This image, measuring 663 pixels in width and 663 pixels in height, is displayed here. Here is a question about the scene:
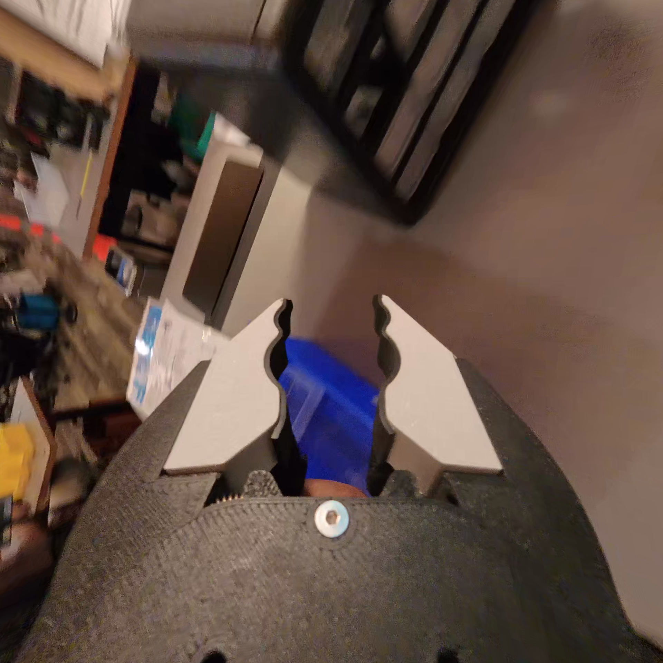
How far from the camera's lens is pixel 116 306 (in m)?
2.528

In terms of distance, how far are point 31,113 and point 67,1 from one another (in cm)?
144.1

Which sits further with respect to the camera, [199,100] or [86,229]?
[86,229]

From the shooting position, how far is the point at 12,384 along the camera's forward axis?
9.460 ft

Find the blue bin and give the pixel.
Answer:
(333,405)

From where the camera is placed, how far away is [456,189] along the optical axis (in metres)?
0.275

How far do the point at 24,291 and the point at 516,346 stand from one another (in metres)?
4.534

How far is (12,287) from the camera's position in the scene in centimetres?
292.2

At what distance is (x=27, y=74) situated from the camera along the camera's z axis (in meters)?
1.112

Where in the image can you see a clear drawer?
[305,398]

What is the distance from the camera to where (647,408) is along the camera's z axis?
7.94 inches

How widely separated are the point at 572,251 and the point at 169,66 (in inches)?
12.56

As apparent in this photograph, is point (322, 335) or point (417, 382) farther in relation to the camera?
point (322, 335)

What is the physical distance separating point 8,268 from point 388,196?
20.834 feet

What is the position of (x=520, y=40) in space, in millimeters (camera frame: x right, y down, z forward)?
(170, -262, 251)

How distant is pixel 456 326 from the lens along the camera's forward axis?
0.270m

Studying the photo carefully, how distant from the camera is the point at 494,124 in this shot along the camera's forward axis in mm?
259

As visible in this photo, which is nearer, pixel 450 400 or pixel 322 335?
pixel 450 400

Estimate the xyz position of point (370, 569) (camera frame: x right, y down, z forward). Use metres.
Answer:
(0.006, 0.038, 0.044)
